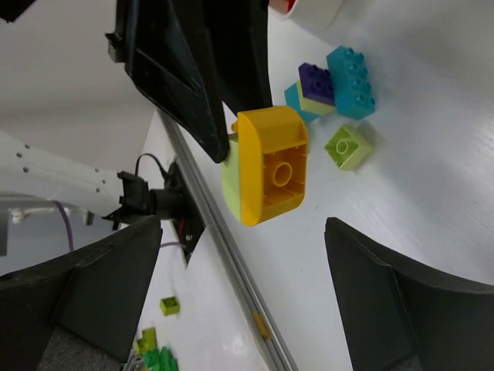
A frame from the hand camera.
Does the right side of the frame lie nearer to the lime green lego located at (347, 147) than the left side does? yes
Which of the lime-green-on-yellow brick located at (230, 166) or the lime green lego located at (347, 147) could a straight wire from the camera reach using the shorter length? the lime-green-on-yellow brick
Suppose a sound pulse were emitted from the camera. Which would it hit later, the lime green lego located at (347, 147) or the lime-green-on-yellow brick located at (230, 166)? the lime green lego
From the camera's viewpoint, would 'go left of the lime green lego located at (347, 147)' be a good hint for finding the lime-green-on-yellow brick located at (230, 166)? yes
